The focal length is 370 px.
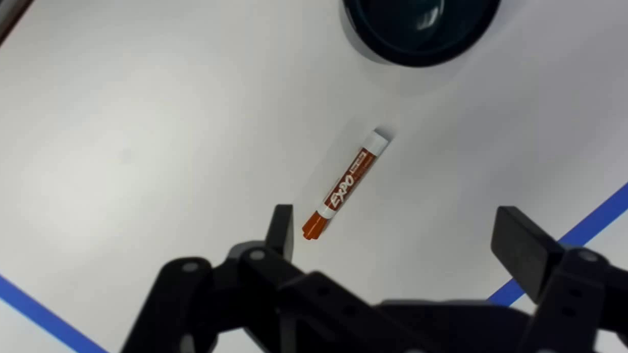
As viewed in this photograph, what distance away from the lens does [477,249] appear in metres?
0.378

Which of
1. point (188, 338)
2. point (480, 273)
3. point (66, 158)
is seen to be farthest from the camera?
point (480, 273)

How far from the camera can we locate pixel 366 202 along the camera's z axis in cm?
36.6

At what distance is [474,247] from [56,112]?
1.383ft

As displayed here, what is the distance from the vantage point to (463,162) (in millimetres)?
356

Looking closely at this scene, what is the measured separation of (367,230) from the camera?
0.374 meters

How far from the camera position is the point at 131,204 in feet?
1.211

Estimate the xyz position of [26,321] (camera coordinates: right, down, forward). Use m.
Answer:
(-0.305, 0.154, 0.403)

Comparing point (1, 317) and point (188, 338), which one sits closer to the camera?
point (188, 338)

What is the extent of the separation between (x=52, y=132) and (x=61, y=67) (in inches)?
2.40

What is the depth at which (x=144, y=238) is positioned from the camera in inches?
14.89

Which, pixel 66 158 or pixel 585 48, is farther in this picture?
pixel 66 158

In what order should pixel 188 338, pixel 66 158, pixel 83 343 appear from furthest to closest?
pixel 83 343 > pixel 66 158 > pixel 188 338

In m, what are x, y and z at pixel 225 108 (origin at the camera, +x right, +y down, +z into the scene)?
(-0.081, -0.063, 0.345)

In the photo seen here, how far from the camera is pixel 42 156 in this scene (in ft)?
1.175

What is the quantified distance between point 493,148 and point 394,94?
0.109 meters

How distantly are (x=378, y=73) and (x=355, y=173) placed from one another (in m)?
0.094

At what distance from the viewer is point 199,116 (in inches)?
13.68

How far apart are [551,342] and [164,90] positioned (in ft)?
1.128

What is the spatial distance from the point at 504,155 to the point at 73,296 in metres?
0.459

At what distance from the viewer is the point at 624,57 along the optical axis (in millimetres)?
333

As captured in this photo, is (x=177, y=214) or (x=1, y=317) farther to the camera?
(x=1, y=317)

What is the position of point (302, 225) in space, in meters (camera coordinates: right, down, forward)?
(-0.012, 0.049, 0.373)
